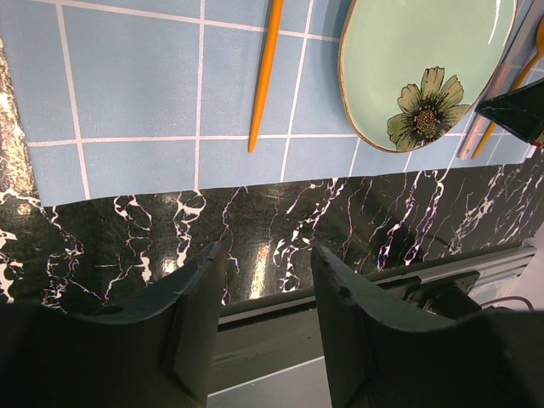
Input: To set a cup down as far from the pale green flower-printed plate seen at (x=418, y=59) as possible, which side of the image should it go on, right or left?
Output: left
Input: Does the right side of the frame lie nearer to the pale green flower-printed plate seen at (x=418, y=59) than the left side does?
Output: yes
